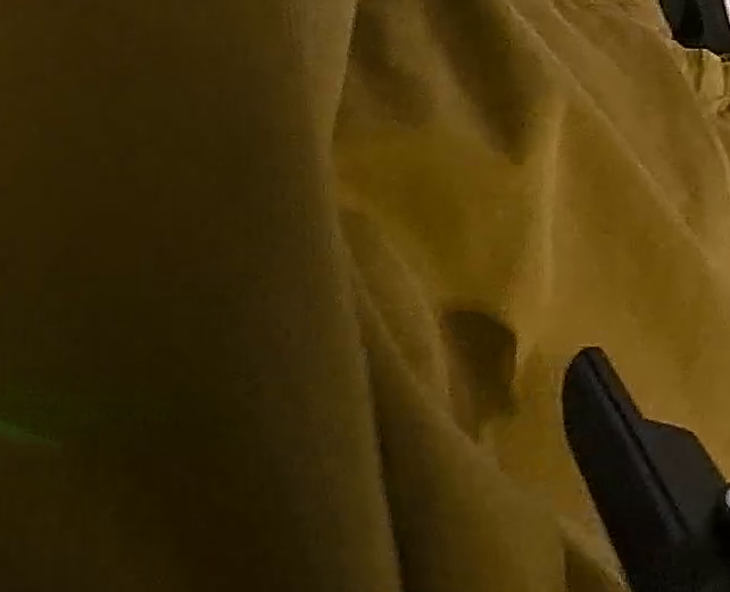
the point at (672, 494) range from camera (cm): 8
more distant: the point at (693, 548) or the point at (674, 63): point at (674, 63)
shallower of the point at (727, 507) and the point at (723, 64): point at (727, 507)
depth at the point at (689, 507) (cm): 8
